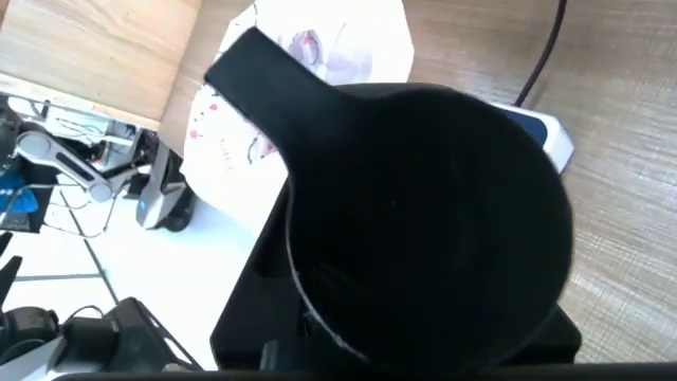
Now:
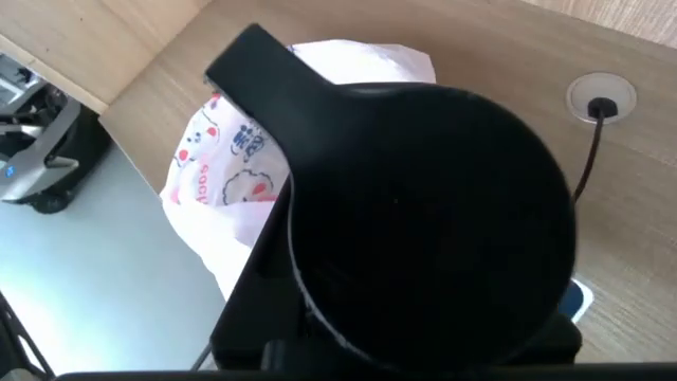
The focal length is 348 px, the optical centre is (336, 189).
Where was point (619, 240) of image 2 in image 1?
[630, 57]
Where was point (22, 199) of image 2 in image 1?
[157, 224]
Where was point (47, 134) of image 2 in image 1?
[155, 169]
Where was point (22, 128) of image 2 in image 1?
[139, 170]
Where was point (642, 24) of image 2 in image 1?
out of view
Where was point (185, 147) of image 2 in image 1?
[194, 127]
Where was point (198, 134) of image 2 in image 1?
[202, 113]
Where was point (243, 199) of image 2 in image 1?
[261, 156]
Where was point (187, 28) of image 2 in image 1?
[194, 30]
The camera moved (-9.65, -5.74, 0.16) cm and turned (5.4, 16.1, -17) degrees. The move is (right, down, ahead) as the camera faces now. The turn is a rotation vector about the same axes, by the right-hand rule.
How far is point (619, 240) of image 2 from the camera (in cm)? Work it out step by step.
Same point in image 1: (630, 57)
Lens distortion: small
With the camera's turn undone = (630, 57) rotated by (-5.4, -16.1, 17) degrees = (504, 173)
Disparity in x = 504 - 619 = -115 px
Pixels from centre = 504 - 336 = 168 px
Depth = (focal length · move right - pixels from centre · move ahead) / disparity = (348 · (-9.65) - 168 · 0.16) / (-115) = (-3358.2 - 26.88) / (-115) = -3385.08 / (-115) = 29.4 cm
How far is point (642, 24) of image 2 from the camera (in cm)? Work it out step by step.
Same point in image 1: out of view, so can't triangulate
Depth by eye ≈ 33.9 cm
